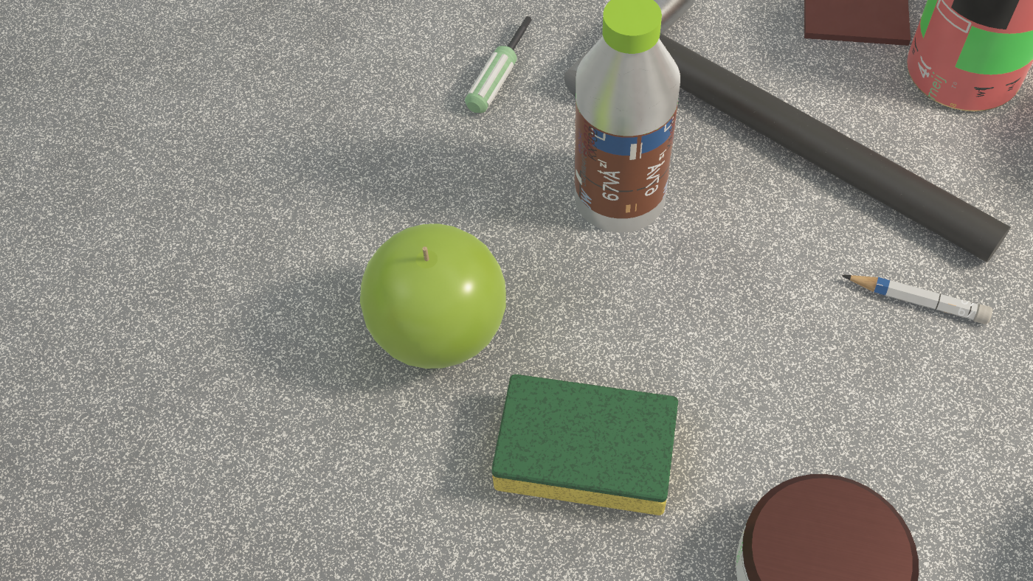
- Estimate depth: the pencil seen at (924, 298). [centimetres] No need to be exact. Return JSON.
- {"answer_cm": 67}
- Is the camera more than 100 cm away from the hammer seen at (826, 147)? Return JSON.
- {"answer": false}
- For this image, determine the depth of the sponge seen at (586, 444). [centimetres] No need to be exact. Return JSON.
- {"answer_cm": 61}
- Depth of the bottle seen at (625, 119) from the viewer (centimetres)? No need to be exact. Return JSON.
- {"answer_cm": 62}
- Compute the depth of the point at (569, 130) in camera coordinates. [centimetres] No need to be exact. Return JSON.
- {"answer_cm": 76}
